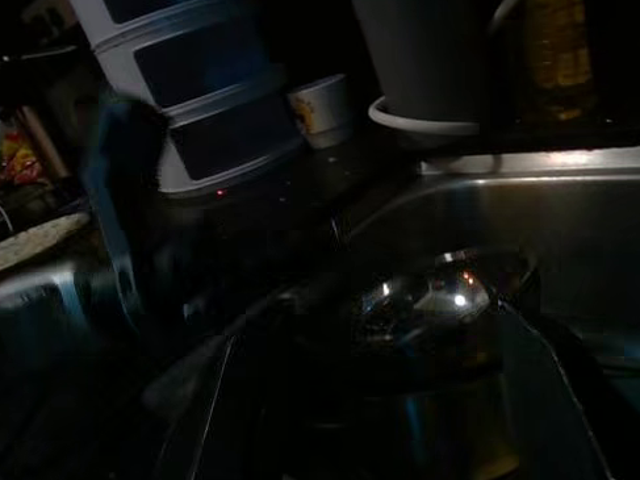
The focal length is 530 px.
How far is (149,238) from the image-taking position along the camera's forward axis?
0.884 feet

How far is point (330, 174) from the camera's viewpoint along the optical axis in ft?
1.937

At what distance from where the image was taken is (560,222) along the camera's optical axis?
0.473m

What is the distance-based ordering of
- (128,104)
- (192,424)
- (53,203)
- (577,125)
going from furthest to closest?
(53,203) → (577,125) → (128,104) → (192,424)

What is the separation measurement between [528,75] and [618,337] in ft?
0.868

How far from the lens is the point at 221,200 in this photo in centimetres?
64.4

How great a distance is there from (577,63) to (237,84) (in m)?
0.391

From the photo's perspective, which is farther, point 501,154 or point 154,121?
point 501,154

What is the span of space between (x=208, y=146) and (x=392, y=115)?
0.830 feet

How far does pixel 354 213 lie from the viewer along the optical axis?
515 millimetres

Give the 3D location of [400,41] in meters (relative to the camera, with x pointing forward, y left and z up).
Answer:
(0.507, -0.077, 0.190)

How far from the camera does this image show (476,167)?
0.521m

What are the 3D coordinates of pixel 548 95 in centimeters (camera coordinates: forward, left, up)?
(49.9, -22.0, 13.9)

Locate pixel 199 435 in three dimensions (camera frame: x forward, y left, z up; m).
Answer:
(0.070, 0.016, -0.025)

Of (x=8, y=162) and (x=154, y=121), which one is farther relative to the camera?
(x=8, y=162)

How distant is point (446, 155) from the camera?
1.784 ft

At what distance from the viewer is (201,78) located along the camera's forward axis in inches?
25.86

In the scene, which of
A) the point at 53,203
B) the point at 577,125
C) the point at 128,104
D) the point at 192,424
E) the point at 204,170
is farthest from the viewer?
the point at 53,203

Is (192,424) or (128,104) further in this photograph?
(128,104)

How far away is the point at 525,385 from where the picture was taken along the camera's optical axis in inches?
3.47

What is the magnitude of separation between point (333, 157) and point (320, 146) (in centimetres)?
6.7

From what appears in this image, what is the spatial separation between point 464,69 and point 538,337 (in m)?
0.471

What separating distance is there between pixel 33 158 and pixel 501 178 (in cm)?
87.3
